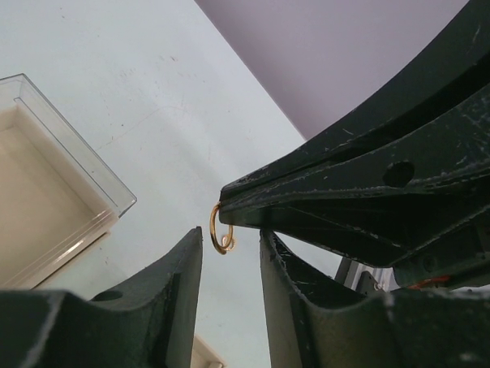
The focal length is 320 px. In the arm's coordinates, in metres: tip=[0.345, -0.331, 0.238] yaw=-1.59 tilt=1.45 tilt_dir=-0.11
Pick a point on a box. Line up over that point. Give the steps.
Box: at (47, 196)
Spot straight below the gripper: (229, 235)
Offset right in the picture ≈ -0.074 m
Offset up in the picture ≈ 0.085 m
Picture right, in the arm's axes = (cos(yaw), sin(yaw)) = (cos(-1.59), sin(-1.59)) = (-0.019, -1.000)
Picture up, in the arm's axes = (-sin(yaw), cos(yaw)) = (1.000, -0.019)
Move = offset right * picture right + offset up * picture up = -0.074 * (-0.019, -1.000) + 0.085 * (1.000, -0.019) = (0.086, 0.072) m
New position = tip + move = (0.345, -0.331) + (0.086, 0.072) = (0.431, -0.259) m
Length of the move = sqrt(0.086^2 + 0.072^2) = 0.112 m
Lined up before moving (within 0.02 m)? 0.112 >= 0.02, so no
